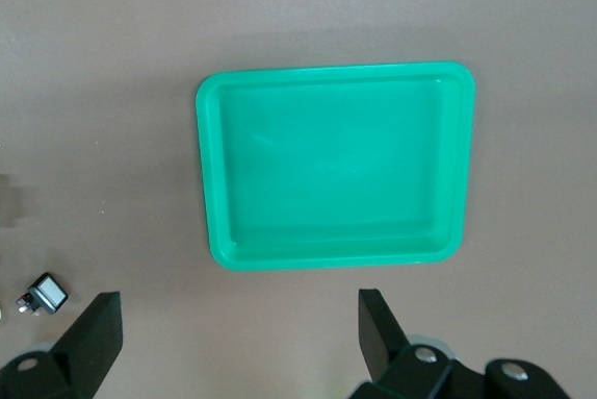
Tell me whether the green tray located at x=334, y=167 is left or right of the end effector. -> Relative to my fingers, the green tray located at x=334, y=167 is on my right.
Along the gripper's pointing direction, how far is the fingertip plane from the green tray located at x=334, y=167 (millimetres)? Roughly is fine. -> In the pointing direction, the distance still to close between the jaws and the green tray located at x=334, y=167 is 368 millimeters.
